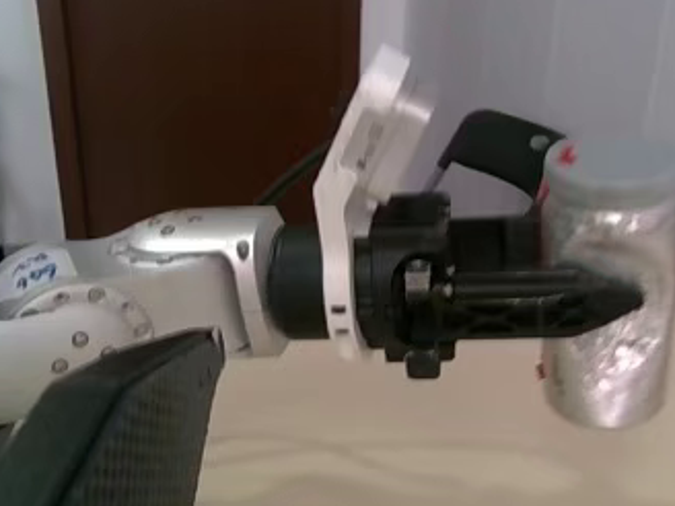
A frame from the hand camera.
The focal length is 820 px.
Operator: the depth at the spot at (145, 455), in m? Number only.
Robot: 0.079
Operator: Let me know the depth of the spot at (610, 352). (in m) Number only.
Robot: 0.295
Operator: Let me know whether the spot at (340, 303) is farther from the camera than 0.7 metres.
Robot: no
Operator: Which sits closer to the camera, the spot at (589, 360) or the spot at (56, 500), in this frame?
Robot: spot at (56, 500)
